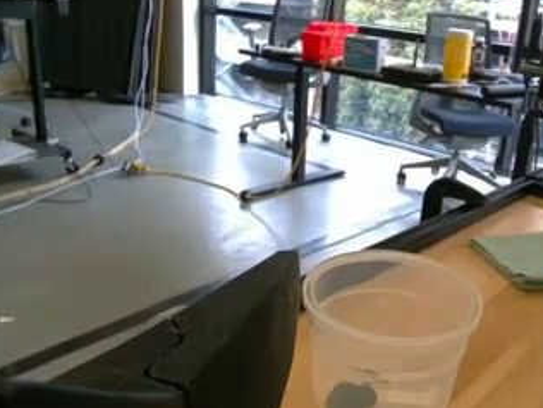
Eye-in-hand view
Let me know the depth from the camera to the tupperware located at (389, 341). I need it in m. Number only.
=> 0.28
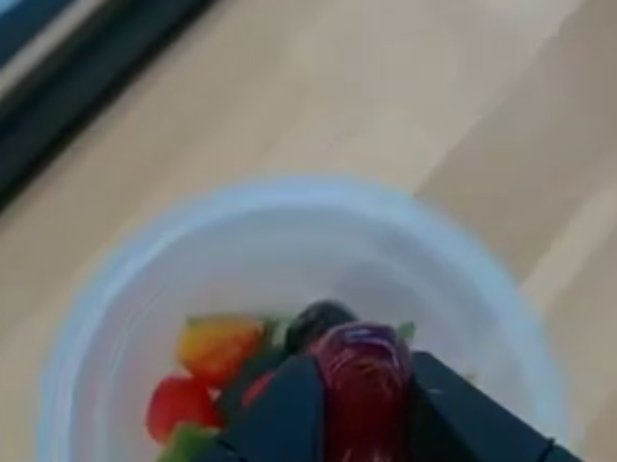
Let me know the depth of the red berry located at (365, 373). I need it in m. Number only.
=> 0.09
